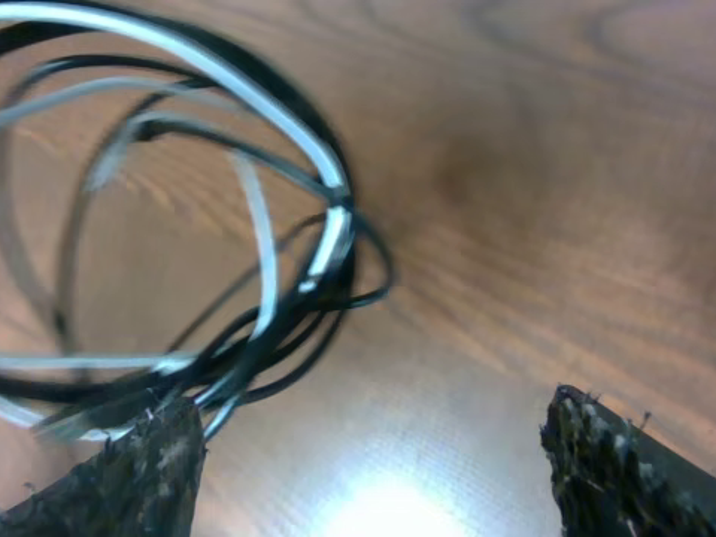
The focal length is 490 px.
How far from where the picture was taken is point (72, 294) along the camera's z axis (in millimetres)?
502

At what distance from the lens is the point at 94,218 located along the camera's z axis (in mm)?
520

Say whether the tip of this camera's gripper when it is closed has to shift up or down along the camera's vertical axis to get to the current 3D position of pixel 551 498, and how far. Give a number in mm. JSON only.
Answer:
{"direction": "down", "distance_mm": 96}

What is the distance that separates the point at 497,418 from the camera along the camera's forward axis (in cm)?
29.5

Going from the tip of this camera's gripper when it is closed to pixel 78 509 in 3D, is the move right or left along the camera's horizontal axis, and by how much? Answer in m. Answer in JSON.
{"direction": "left", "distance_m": 0.036}

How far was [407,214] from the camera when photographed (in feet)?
1.178

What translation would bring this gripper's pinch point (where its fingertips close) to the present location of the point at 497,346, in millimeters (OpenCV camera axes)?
(88, 15, 212)

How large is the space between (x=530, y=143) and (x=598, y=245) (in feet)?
0.281

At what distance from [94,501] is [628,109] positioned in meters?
0.351

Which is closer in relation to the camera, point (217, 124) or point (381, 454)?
point (381, 454)

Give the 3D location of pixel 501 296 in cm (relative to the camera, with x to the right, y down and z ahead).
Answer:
(9.4, 1.8, 31.3)

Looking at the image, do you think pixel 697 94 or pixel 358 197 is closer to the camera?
pixel 697 94

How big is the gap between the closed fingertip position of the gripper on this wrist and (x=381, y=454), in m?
0.242

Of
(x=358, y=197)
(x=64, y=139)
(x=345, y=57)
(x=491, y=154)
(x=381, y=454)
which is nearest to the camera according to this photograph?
(x=381, y=454)

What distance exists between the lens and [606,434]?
3.03 inches

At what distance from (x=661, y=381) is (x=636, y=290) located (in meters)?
0.053

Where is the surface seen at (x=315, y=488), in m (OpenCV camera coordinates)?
(-0.029, 0.152, 0.333)

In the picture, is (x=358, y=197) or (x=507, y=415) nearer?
(x=507, y=415)

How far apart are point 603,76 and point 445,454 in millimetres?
271

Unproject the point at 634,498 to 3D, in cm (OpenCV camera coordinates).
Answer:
(4.1, 3.4, 7.0)

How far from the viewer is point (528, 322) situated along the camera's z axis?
0.990 ft

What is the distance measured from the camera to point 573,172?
12.40 inches

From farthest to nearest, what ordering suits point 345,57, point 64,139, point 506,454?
point 64,139 → point 345,57 → point 506,454

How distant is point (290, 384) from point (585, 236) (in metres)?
0.229

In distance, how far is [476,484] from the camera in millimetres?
290

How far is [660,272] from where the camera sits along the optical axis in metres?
0.278

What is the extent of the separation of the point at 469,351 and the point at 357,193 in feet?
0.498
